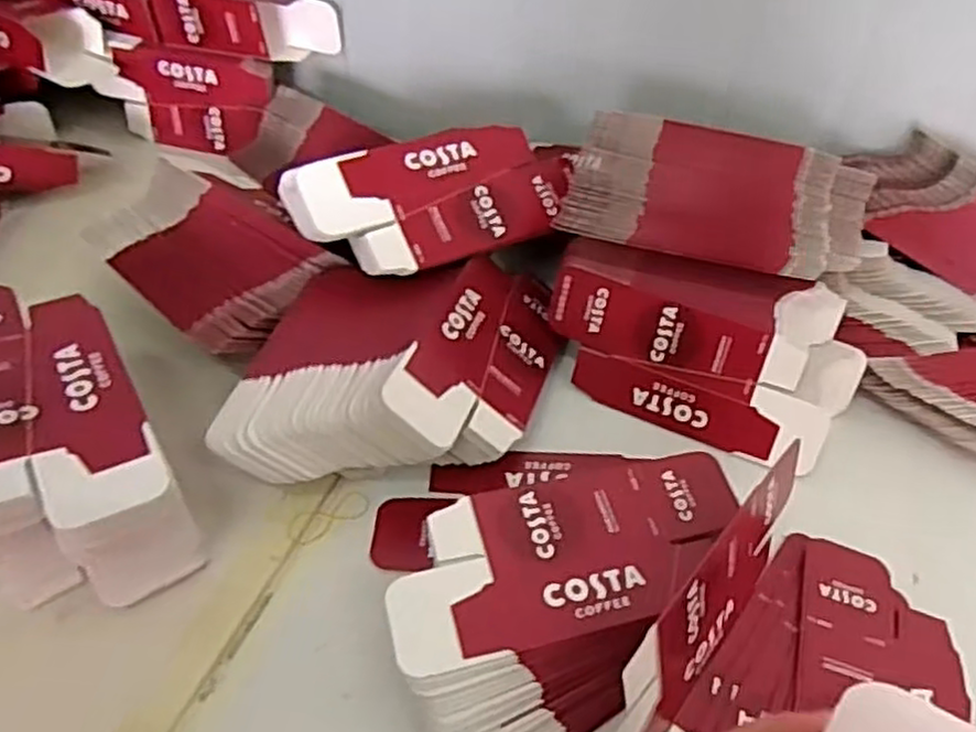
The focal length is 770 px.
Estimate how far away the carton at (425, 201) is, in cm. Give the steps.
Endpoints: (289, 218), (576, 154)
True span ≈ 23.4 cm
Span in the image = √((576 - 289)² + (218 - 154)²) = 294 px
Distance from the camera = focal length × true span / span in the image = 770 × 23.4 / 294 = 61.3 cm
